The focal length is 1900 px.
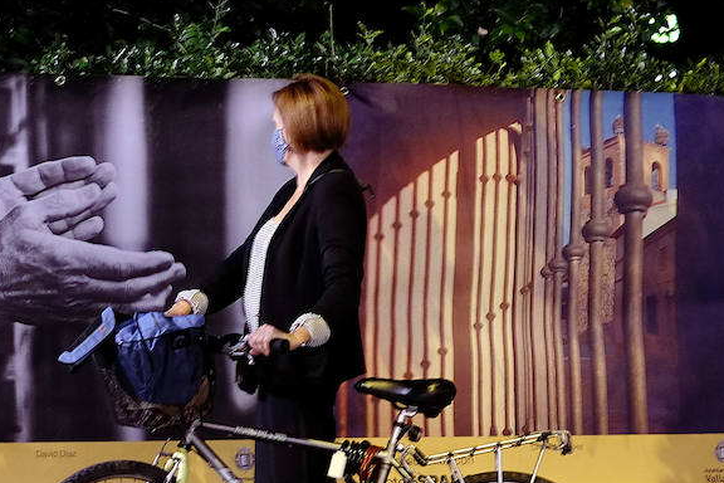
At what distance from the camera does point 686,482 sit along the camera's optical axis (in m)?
8.44

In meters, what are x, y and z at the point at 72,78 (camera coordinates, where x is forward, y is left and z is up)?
(7.44, 1.14, 0.64)

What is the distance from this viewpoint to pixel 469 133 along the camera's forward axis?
8.06 meters

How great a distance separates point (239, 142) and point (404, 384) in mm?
1708

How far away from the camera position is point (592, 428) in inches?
324

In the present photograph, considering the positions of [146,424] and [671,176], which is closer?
[146,424]

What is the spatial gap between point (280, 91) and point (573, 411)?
2.19 metres

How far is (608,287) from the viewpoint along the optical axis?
27.1 ft

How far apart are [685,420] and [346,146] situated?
77.1 inches

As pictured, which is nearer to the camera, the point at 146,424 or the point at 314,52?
the point at 146,424

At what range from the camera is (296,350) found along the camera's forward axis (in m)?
6.55

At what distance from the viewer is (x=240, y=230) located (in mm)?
7654

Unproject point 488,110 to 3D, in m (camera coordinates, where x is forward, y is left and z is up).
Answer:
(8.11, -0.53, 0.56)

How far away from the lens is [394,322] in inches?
311

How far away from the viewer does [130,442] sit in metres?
7.52

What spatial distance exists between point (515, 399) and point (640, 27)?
392 centimetres

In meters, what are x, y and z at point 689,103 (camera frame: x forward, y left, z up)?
(8.46, -1.42, 0.60)

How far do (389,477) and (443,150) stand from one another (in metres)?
1.95

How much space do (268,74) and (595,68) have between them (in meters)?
1.57

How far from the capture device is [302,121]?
672cm
